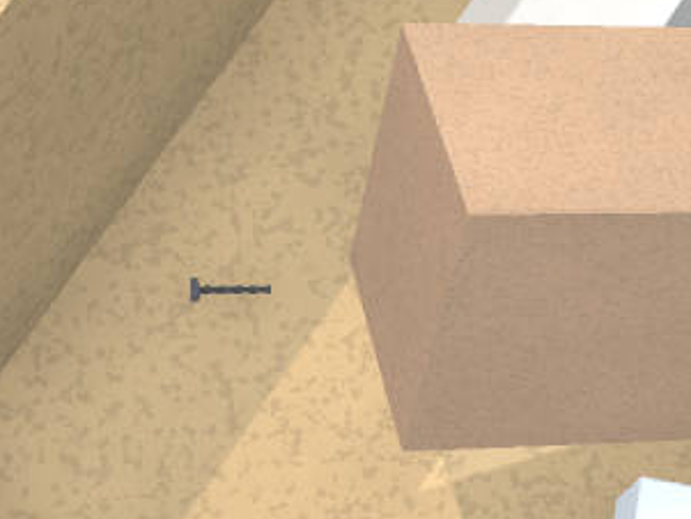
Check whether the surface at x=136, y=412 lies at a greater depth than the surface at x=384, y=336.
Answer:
Yes
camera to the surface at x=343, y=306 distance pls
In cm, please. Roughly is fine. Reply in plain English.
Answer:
It's about 53 centimetres away.
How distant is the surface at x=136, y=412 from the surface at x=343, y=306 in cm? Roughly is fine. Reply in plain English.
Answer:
About 7 centimetres apart.
